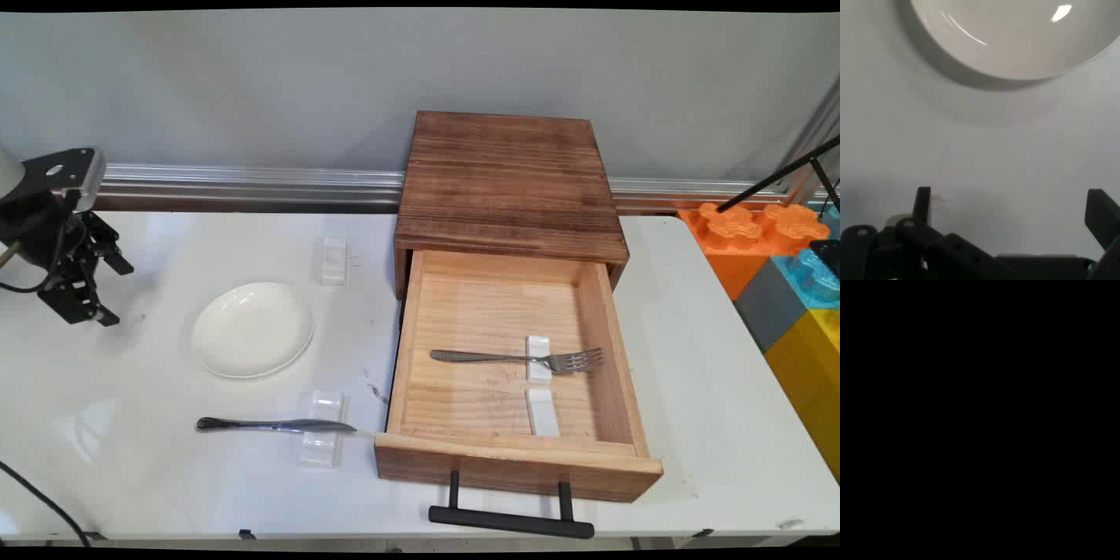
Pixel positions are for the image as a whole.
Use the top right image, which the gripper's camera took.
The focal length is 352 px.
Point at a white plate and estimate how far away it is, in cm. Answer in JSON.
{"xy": [1018, 41], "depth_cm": 28.0}
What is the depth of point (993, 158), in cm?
29.5
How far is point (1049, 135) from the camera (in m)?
0.293
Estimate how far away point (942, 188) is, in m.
0.298
